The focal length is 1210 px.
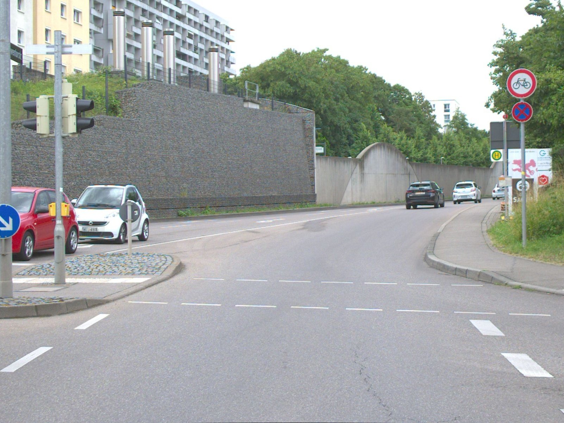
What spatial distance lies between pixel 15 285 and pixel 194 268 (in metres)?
4.44

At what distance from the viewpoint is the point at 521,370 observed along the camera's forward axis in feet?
34.3

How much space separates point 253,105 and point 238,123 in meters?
2.89

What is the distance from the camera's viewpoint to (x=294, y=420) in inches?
315

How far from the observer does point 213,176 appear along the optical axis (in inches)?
2347

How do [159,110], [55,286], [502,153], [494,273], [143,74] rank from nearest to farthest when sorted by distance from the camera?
1. [55,286]
2. [494,273]
3. [502,153]
4. [159,110]
5. [143,74]

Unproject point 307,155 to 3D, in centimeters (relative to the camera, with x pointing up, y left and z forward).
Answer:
(341, -157, 7410)

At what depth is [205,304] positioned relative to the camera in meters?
15.3

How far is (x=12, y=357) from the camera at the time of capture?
416 inches

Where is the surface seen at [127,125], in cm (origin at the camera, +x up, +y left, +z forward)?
(362, 652, 5096)

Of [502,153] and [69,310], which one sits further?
[502,153]

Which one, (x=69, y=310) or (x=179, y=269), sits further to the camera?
(x=179, y=269)

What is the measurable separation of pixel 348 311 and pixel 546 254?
901cm

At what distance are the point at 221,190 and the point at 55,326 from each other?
156 feet

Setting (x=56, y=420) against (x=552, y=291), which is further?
(x=552, y=291)

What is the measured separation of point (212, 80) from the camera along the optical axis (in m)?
73.3

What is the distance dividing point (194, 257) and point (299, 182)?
47869 millimetres

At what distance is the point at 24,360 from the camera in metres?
10.3

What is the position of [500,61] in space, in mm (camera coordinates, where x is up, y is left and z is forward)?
(5667, -8294, 45734)

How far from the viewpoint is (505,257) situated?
22644 mm

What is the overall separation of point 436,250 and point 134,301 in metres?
13.8

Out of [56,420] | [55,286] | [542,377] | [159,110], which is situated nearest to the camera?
[56,420]

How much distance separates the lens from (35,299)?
1432cm
